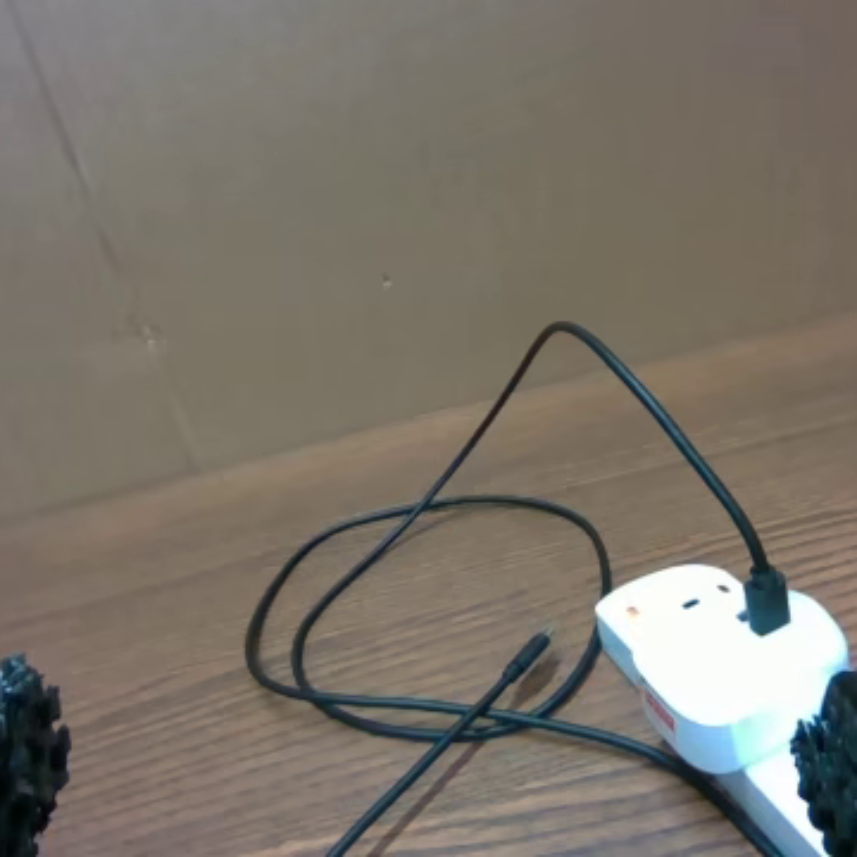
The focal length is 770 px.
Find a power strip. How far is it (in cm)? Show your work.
Position in the image: (729, 682)
Endpoints: (682, 756), (825, 613)
Apparent size = sqrt((825 - 682)**2 + (756 - 613)**2) = 202 px
Real size ~ 7.0 cm
Depth = focal length * real size / apparent size = 770 * 7.0 / 202 = 26.7 cm
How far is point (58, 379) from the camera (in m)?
0.609
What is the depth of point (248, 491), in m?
0.593
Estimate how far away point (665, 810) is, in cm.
27.7
